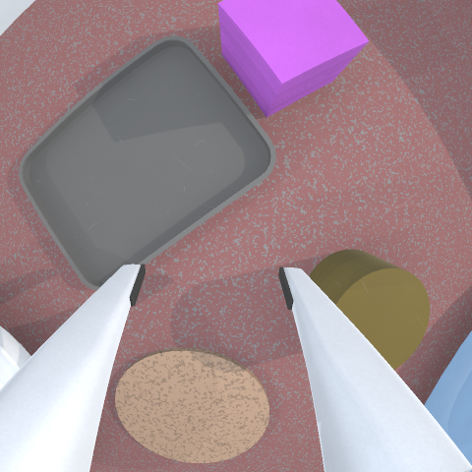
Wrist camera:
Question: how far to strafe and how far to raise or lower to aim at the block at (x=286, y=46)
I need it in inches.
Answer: Right 1.0 in and up 3.3 in.

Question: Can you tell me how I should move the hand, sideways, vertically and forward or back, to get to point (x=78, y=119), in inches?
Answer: Left 2.9 in, up 2.1 in and forward 2.4 in.

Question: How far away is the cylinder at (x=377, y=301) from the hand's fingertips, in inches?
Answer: 2.7 in.

